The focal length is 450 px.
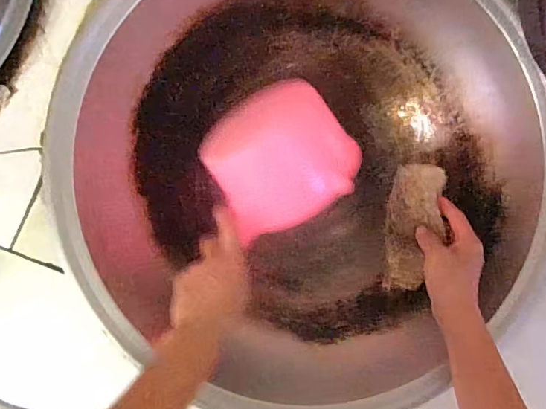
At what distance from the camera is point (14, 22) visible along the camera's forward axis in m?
0.455

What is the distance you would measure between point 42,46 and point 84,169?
0.129m

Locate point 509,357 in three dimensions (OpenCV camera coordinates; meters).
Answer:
(0.274, 0.176, 0.497)

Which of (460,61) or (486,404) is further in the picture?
(460,61)

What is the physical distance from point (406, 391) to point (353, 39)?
0.444 meters

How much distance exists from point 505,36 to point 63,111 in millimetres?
470

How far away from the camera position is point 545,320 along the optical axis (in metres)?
0.504

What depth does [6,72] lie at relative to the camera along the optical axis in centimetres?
46.5

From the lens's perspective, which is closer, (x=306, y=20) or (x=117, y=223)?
(x=117, y=223)

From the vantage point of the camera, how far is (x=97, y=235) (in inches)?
18.80

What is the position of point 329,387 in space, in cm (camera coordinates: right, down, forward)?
(7.2, 22.1, 54.5)

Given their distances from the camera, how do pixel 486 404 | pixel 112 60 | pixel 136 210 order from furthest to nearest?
pixel 136 210
pixel 112 60
pixel 486 404

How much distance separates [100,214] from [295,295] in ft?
0.857

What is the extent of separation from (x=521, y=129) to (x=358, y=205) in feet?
0.771

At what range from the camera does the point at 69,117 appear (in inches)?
18.00

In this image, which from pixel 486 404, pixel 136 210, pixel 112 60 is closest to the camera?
pixel 486 404

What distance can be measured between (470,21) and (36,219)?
522mm

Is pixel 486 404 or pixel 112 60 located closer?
pixel 486 404

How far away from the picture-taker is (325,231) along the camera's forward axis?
0.630 meters

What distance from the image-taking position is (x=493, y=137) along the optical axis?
20.99 inches

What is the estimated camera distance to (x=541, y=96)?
472 millimetres

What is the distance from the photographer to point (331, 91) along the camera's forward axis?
61.4 cm

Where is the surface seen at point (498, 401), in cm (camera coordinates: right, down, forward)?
(21.4, 18.5, 40.7)
